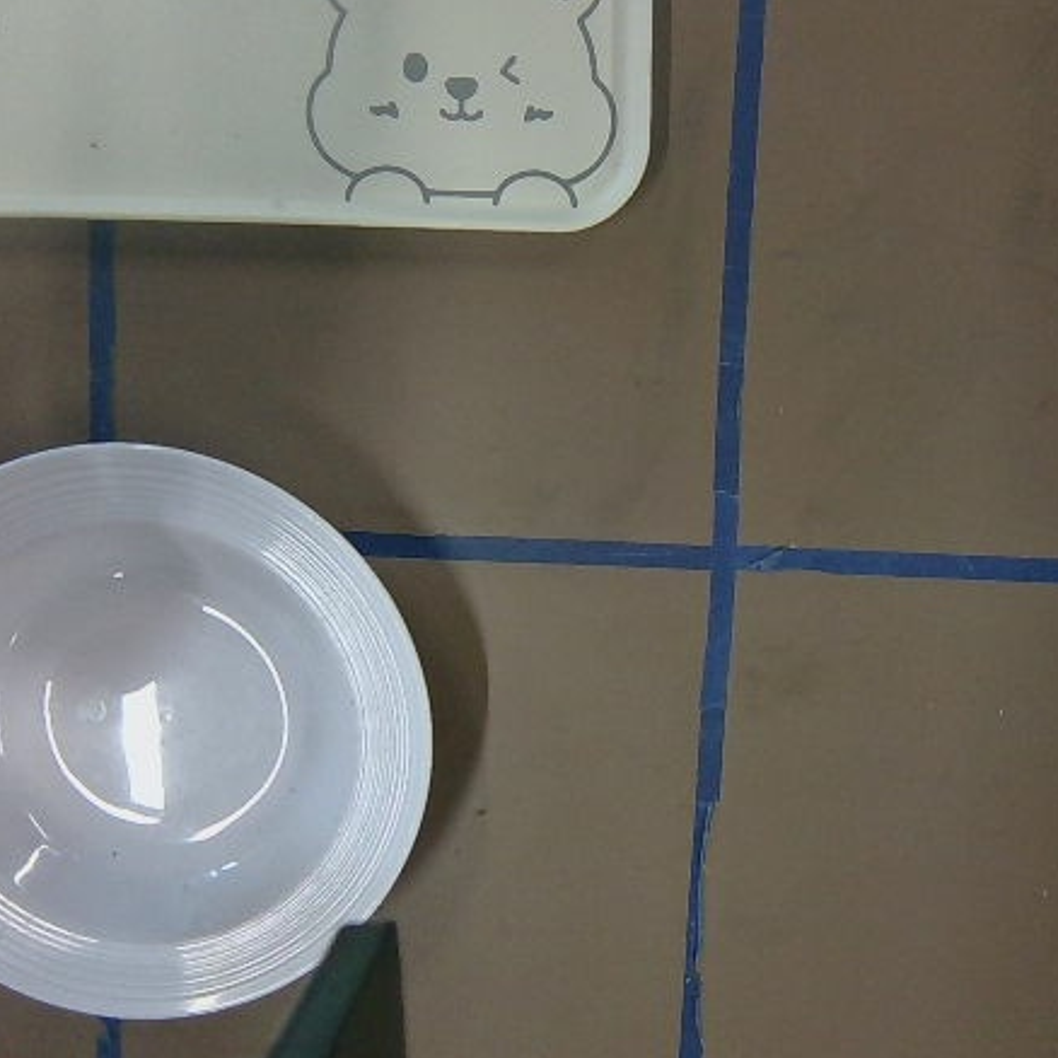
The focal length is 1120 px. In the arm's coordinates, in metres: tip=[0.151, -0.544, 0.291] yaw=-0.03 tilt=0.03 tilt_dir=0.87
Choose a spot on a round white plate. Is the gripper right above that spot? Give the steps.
Round white plate: pixel (194, 795)
Where the gripper would land: (670, 631)
Offset right in the picture ≈ -0.194 m
Offset up in the picture ≈ -0.064 m
Picture right, in the arm's axes = (cos(yaw), sin(yaw)) = (cos(-0.03), sin(-0.03)) = (1.000, -0.030)
Picture up, in the arm's axes = (-sin(yaw), cos(yaw)) = (0.030, 1.000)
Move = offset right · picture right + offset up · picture up = -0.194 · (1.000, -0.030) + (-0.064) · (0.030, 1.000) = (-0.196, -0.058) m
New position = tip + move = (0.151, -0.544) + (-0.196, -0.058) = (-0.045, -0.602) m
Length of the move = √((-0.196)² + (-0.058)²) = 0.204 m
Lined up (within 0.02 m)? 0.204 ≥ 0.02, so no
